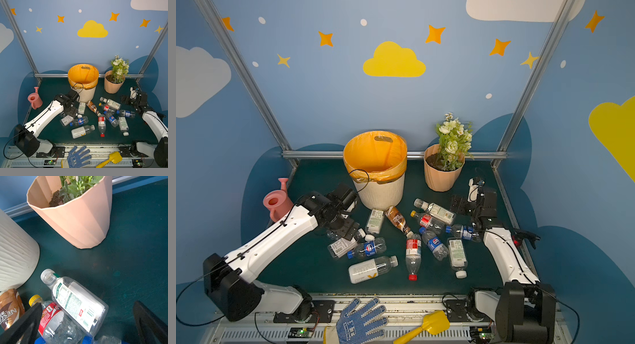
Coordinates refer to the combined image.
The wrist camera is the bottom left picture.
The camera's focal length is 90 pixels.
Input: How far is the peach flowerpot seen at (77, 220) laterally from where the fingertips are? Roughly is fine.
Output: About 1 cm left.
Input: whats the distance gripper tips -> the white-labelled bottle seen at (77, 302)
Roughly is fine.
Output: Approximately 11 cm.
